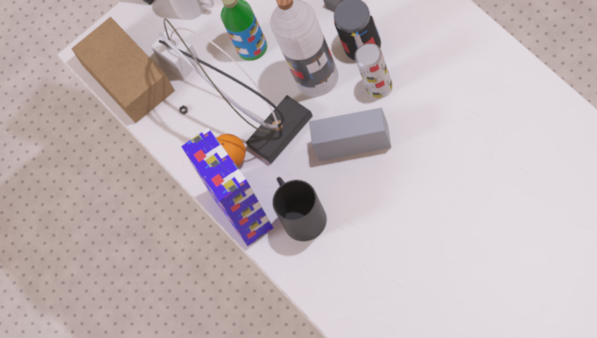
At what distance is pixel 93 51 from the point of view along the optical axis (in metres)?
3.604

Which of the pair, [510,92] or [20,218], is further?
[20,218]

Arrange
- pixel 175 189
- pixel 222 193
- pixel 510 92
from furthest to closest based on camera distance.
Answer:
1. pixel 175 189
2. pixel 510 92
3. pixel 222 193

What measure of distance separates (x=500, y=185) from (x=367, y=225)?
0.264 m

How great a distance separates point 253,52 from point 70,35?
1.289 m

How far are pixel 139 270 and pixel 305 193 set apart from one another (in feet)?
3.612

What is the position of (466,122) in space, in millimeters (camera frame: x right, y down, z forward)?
(326, -91, 3440)

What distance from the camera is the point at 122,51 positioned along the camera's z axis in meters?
3.590

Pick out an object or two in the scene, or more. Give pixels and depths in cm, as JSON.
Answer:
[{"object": "can", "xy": [373, 70], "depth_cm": 340.1}, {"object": "bottle", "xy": [243, 29], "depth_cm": 349.3}]

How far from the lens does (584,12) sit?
14.596 feet

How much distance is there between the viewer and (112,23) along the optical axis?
142.65 inches

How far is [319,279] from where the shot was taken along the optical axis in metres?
3.363

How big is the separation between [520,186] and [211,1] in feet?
2.465

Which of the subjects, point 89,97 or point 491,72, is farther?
point 89,97

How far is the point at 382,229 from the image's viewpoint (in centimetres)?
338.0

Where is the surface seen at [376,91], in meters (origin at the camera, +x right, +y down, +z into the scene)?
(0.154, -0.153, 3.474)

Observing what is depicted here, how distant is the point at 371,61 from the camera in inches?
133.36

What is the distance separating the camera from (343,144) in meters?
3.415
